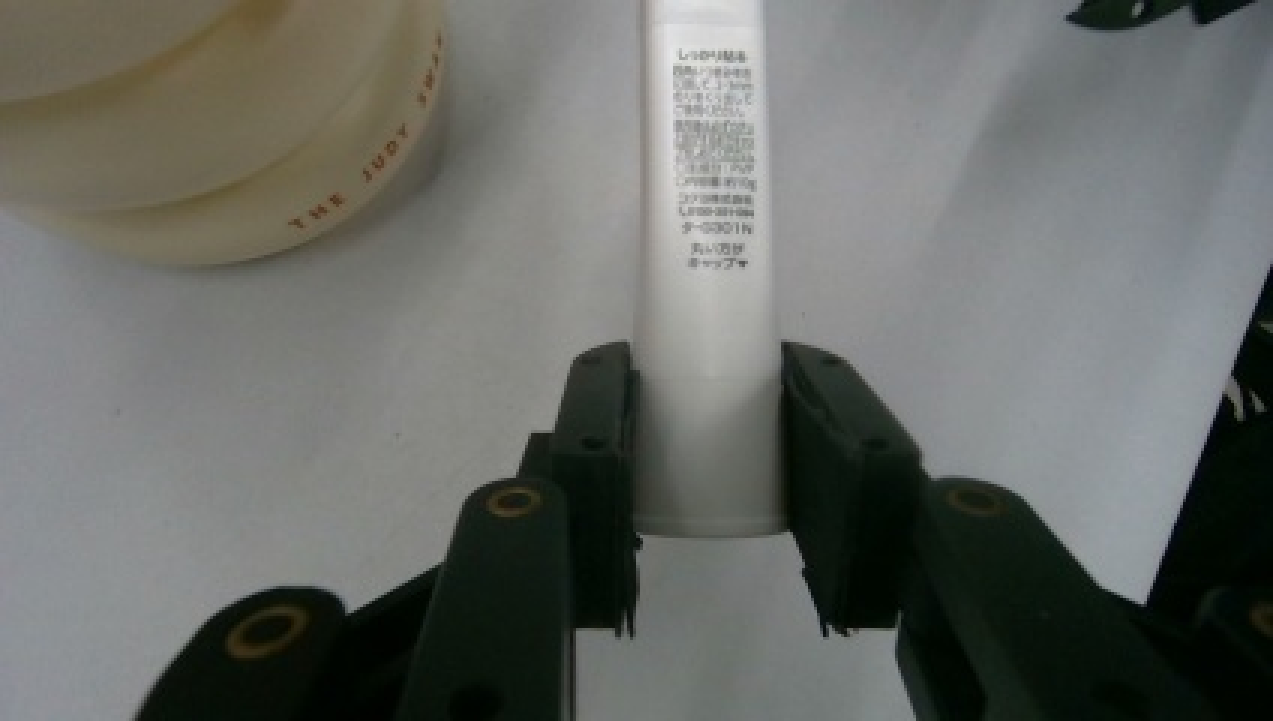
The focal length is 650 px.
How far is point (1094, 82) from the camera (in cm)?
18.0
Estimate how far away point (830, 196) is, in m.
0.167
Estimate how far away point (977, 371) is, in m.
0.166
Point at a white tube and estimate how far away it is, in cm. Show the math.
Pixel: (710, 458)
Edges: (641, 268), (770, 268)
Size in pixels = 770 − 641 = 129 px
True size ≈ 1.7 cm
Distance = focal length × true size ÷ size in pixels = 650 × 1.7 ÷ 129 = 8.6 cm
